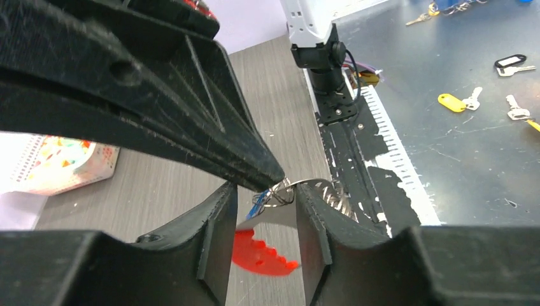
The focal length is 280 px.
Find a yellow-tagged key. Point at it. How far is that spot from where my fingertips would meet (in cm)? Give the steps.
Where the fingertips would meet: pixel (265, 187), depth ~ 14.9 cm
Yellow-tagged key: pixel (454, 104), depth ~ 47.2 cm
Ahead = object depth - fingertip depth = 47.2 - 14.9 = 32.3 cm
Right of the fingertips ~ 32.3 cm
Down from the fingertips ~ -10.4 cm
Distance = sqrt(ahead**2 + right**2 + down**2) = sqrt(32.3**2 + 32.3**2 + (-10.4)**2) = 46.8 cm
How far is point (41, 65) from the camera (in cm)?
7.8
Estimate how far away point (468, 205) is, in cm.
38.2
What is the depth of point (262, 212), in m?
0.15
